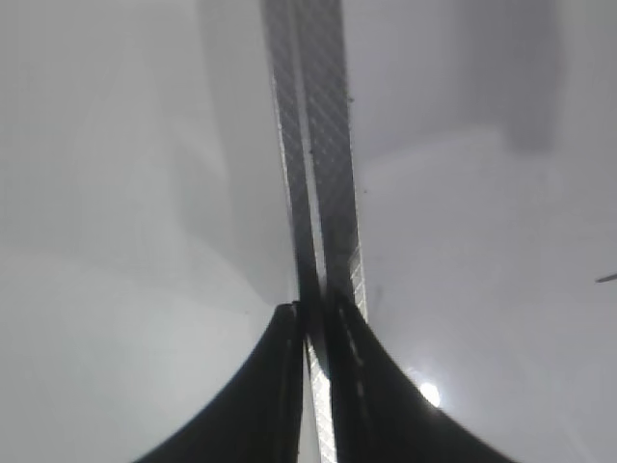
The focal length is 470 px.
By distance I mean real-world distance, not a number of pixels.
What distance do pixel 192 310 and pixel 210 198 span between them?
0.131 ft

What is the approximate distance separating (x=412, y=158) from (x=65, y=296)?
0.394 feet

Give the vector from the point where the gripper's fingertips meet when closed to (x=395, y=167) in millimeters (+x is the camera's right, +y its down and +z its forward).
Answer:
(24, -46, 21)

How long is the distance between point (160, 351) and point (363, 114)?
0.345ft

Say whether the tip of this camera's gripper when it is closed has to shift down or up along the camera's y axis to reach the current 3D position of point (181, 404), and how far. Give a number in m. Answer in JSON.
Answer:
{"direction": "down", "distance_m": 0.037}

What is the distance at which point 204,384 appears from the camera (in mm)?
167

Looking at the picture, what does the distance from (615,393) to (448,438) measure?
0.14 metres

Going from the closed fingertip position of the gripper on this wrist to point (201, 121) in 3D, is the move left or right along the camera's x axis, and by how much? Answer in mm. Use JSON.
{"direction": "left", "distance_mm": 33}

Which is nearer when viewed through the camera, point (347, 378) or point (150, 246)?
point (347, 378)

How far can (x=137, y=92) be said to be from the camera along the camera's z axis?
0.14 m

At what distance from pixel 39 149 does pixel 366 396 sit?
11.9 centimetres

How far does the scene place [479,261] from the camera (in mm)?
154

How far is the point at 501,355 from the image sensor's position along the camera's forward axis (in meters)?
0.17

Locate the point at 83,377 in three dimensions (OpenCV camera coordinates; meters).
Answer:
(-0.080, 0.057, 0.169)

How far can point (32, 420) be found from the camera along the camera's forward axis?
0.17 metres

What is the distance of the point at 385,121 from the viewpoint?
134 millimetres

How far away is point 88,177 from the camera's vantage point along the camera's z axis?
14.2 cm

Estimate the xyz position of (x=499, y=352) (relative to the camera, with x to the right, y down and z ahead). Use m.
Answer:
(0.066, 0.047, 0.165)

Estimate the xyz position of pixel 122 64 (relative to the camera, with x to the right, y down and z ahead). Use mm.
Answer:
(-52, -42, 133)

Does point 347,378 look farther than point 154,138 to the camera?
No

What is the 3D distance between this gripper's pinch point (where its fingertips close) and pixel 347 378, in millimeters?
36

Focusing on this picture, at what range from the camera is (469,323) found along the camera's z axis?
16.1 centimetres

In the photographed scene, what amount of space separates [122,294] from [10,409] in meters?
0.07

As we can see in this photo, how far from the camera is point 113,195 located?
0.473ft
